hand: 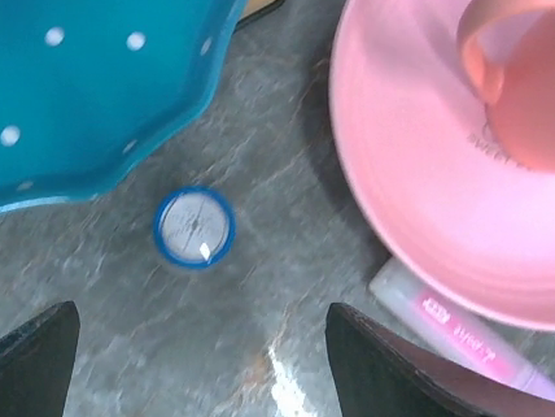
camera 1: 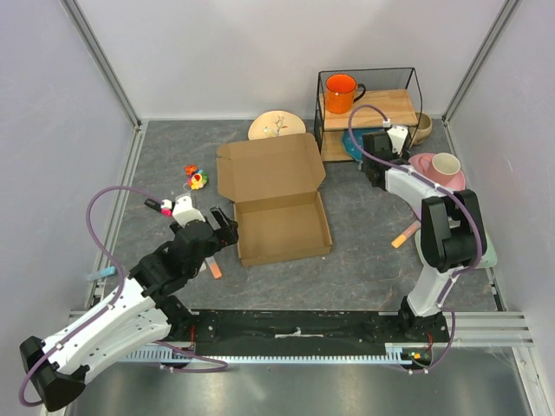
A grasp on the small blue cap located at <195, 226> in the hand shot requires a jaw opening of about 2.7 cm.
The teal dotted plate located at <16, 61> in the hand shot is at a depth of 20.5 cm.
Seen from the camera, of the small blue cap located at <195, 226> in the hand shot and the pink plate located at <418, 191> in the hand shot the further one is the pink plate.
